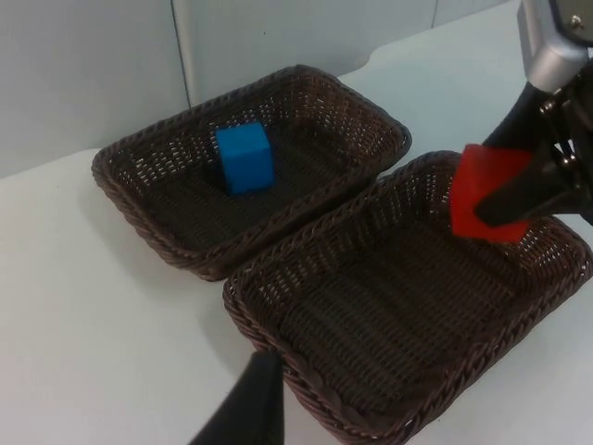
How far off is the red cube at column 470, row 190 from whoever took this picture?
39.4cm
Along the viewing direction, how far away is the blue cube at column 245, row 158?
57.2cm
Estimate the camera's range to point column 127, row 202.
52.0cm
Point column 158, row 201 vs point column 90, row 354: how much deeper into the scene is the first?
9.7cm
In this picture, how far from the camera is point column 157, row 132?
59.0cm
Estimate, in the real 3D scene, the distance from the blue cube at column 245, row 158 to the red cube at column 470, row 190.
25.2cm
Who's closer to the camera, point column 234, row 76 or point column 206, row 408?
point column 206, row 408
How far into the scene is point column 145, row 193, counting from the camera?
59.9cm
